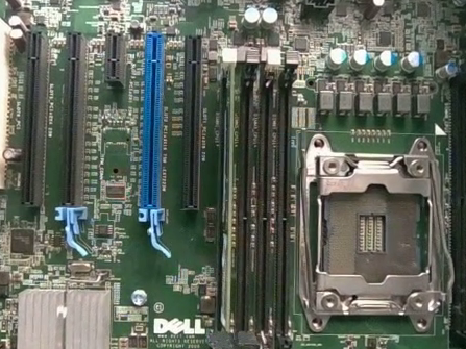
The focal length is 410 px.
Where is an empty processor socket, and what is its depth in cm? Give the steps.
Location: (371, 229)
Opposite edges: (371, 154), (371, 315)
Size in the image = 315 - 154 = 161 px
Real size ≈ 8.4 cm
Depth = focal length × real size / size in the image = 410 × 8.4 / 161 = 21.4 cm
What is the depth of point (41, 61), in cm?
21.1
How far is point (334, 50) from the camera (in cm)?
21.6
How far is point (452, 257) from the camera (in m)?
0.22
